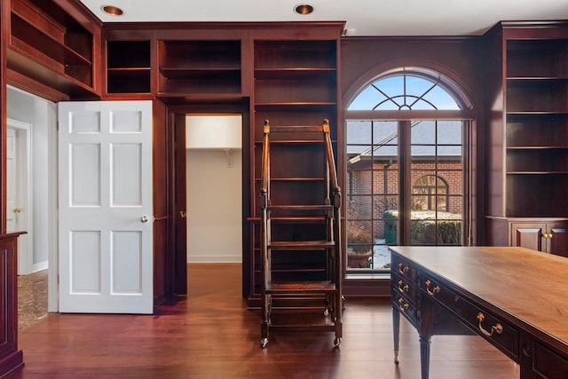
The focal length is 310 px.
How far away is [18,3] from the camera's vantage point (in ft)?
8.07

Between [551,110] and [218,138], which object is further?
[218,138]

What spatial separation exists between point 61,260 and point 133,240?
0.72m

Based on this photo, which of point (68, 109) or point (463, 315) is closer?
point (463, 315)

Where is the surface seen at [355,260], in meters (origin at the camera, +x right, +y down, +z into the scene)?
(0.83, 0.83, 3.67)

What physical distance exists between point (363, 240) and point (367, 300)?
67 centimetres

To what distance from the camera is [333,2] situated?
2.78 meters

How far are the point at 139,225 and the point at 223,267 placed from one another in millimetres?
1970

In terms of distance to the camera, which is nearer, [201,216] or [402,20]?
[402,20]

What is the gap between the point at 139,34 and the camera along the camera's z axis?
3119 millimetres

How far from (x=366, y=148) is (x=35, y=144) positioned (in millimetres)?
4684

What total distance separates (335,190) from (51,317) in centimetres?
290

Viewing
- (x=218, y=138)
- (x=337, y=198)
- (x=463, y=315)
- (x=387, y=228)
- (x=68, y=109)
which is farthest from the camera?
(x=218, y=138)

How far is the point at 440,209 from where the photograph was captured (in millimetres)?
3654

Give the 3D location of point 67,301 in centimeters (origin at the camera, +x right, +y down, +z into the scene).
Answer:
(-210, 108, 304)

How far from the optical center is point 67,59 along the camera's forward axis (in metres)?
2.88

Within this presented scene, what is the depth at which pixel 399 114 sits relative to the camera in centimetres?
351

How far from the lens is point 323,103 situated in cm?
321

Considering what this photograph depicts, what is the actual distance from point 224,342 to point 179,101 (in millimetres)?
2443

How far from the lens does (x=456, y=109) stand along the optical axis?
11.6ft

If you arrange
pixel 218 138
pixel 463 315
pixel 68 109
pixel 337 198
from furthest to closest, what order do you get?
pixel 218 138
pixel 68 109
pixel 337 198
pixel 463 315

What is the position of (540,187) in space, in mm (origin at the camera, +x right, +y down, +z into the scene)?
(2789, -19, 3426)

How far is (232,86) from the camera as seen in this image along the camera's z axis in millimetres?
3416
